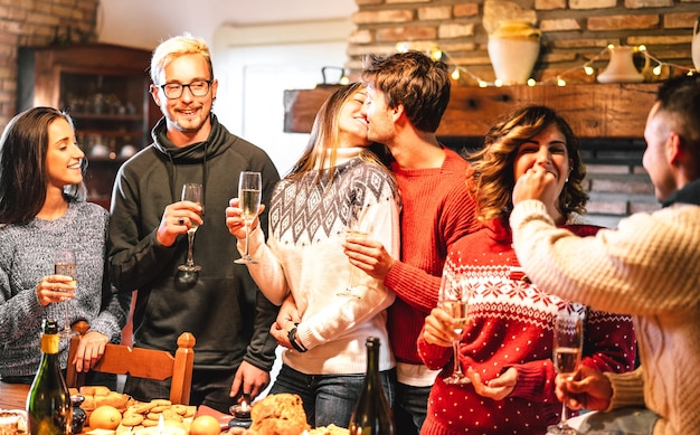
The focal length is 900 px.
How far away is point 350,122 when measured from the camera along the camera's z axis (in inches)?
102

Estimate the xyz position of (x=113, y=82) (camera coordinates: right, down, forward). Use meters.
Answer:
(-1.86, -1.07, 7.05)

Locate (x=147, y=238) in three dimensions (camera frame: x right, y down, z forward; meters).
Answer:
(-0.62, 0.07, 2.75)

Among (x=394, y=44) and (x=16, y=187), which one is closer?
(x=16, y=187)

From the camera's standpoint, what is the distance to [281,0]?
20.8 ft

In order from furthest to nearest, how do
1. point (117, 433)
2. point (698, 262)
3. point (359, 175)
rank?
point (359, 175), point (117, 433), point (698, 262)

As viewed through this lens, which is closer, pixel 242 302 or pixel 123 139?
pixel 242 302

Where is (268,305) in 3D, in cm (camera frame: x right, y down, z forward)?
(-25, 27, 276)

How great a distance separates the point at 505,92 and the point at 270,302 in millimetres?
2190

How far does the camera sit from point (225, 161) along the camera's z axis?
2879 mm

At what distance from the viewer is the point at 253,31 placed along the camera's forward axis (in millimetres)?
6469

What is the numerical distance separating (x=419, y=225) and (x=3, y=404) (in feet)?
4.13

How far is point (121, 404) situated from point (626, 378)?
1233 millimetres

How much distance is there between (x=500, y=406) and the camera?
6.77 feet

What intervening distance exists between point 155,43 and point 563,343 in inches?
233

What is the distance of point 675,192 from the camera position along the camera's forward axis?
1.50 meters

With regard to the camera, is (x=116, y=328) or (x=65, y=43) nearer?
(x=116, y=328)

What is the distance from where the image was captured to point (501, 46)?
4504 millimetres

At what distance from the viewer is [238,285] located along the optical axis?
2826mm

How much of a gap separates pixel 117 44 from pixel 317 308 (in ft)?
17.3

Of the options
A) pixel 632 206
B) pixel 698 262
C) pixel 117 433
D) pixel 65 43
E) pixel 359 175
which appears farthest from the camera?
pixel 65 43

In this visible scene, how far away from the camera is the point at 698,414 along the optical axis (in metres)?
1.52

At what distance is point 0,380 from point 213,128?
1036 mm
